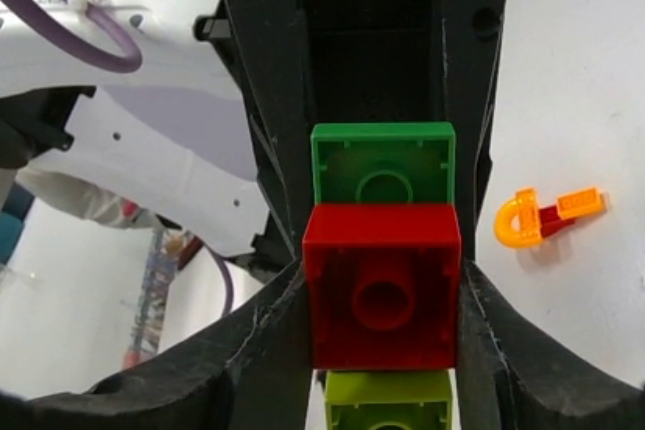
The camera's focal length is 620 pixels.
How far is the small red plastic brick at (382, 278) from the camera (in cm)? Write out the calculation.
True size: about 3.6 cm
Opposite edges: (382, 204), (382, 368)
Size in pixels = 368 - 204 = 164 px
Depth = focal length * true size / size in pixels = 620 * 3.6 / 164 = 13.6 cm
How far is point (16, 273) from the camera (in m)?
2.391
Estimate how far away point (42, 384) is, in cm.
212.0
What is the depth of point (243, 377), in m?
0.079
